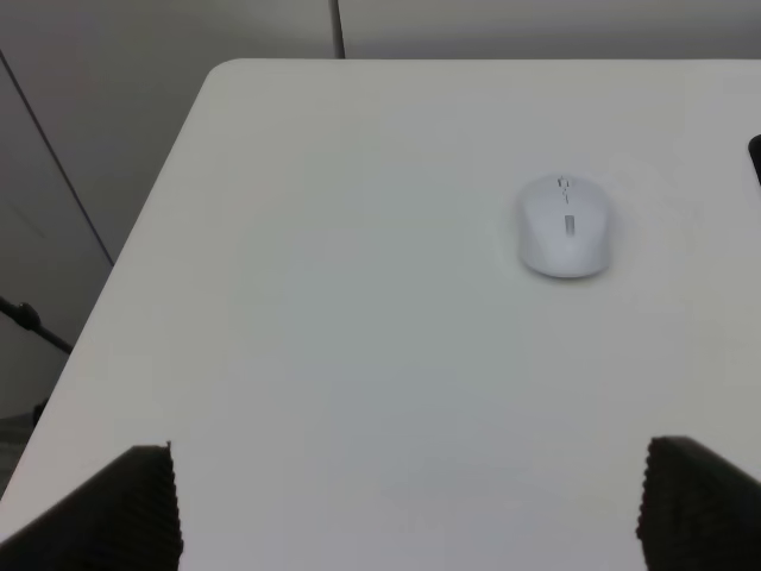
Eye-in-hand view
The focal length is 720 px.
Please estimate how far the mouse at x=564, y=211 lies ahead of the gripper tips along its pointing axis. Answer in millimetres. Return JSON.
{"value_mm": 338}
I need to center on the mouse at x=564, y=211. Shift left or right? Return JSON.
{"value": "right"}
